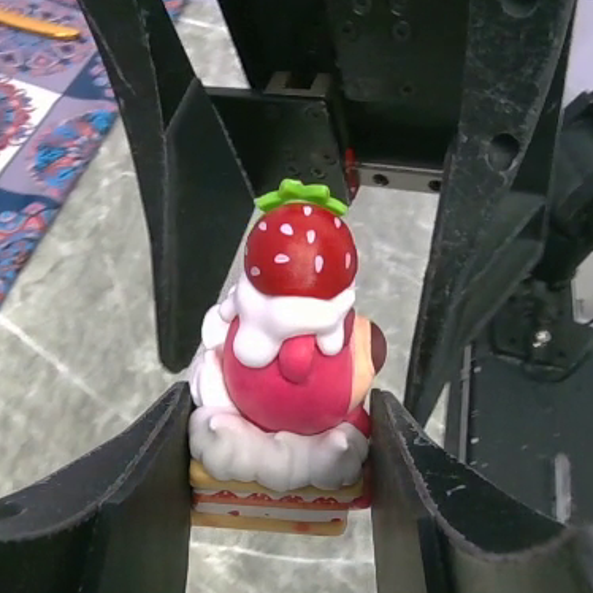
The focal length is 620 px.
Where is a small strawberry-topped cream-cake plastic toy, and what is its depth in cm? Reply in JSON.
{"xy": [287, 363], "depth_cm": 11.3}
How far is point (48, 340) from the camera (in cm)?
40.5
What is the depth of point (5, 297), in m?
0.413
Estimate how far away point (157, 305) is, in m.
0.193
